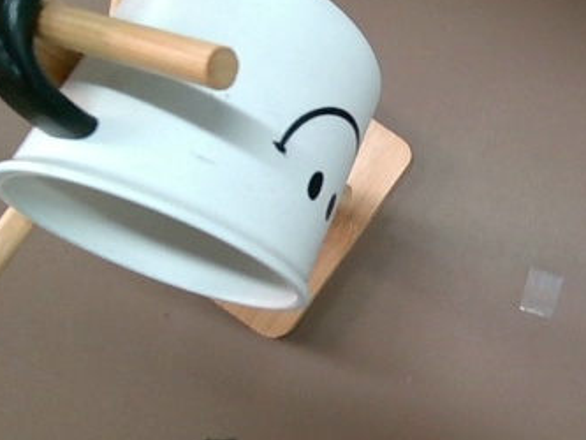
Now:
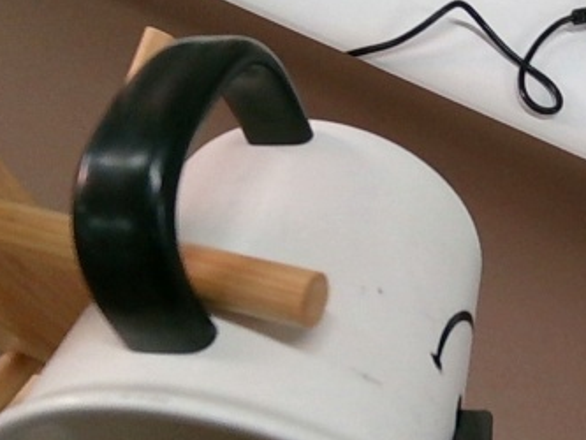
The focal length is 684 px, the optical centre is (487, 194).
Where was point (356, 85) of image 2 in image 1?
out of view
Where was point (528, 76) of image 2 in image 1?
out of view
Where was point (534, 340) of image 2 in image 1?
[579, 117]
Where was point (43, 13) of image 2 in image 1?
out of view
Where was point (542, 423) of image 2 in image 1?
[582, 192]
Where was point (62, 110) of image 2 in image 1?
out of view
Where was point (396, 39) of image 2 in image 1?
out of view
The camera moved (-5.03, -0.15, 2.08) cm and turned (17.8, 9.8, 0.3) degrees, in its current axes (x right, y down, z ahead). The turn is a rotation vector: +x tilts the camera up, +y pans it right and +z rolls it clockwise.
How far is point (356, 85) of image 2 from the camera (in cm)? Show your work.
Match in image 1: out of view, so can't triangulate
Depth by eye ≈ 52.6 cm
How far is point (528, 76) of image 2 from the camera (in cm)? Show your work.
Match in image 1: out of view, so can't triangulate
Depth by eye ≈ 57.6 cm
